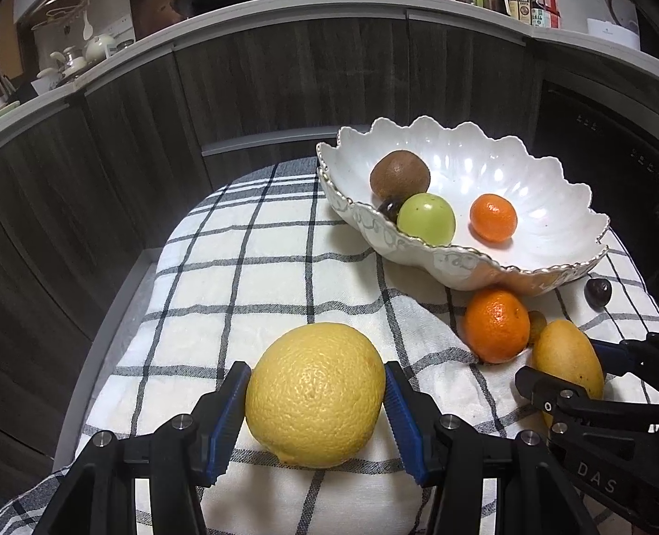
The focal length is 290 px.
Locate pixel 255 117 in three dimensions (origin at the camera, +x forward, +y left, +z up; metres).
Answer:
(0.684, 0.194, 0.413)

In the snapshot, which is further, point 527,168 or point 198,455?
point 527,168

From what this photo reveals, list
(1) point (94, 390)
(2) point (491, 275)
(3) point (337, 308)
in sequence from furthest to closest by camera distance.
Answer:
(1) point (94, 390) > (3) point (337, 308) > (2) point (491, 275)

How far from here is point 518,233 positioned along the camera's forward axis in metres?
0.247

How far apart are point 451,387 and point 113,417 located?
227mm

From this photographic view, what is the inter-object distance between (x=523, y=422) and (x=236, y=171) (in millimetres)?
864

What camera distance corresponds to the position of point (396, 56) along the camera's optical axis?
56.8 cm

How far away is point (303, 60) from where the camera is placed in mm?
581

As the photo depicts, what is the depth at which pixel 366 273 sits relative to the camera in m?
0.226

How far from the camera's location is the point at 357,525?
3.77 inches

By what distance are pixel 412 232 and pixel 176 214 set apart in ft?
2.960

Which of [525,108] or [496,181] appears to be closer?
[496,181]

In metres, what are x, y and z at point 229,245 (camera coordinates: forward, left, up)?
(0.266, 0.096, 0.023)

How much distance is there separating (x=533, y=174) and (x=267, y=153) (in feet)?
2.224

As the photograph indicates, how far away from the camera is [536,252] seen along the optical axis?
22.2cm

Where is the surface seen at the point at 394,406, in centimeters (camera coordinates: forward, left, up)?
(8.9, -2.3, -4.7)

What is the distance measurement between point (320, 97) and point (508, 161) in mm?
533

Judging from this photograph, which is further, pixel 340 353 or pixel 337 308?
pixel 337 308

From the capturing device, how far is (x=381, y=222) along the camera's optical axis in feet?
0.534

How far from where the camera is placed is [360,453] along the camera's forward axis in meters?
0.127

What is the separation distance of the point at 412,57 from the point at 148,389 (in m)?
0.822

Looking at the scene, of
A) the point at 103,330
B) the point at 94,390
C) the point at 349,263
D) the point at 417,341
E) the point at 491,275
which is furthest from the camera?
the point at 103,330

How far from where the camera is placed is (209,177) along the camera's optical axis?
2.609 ft
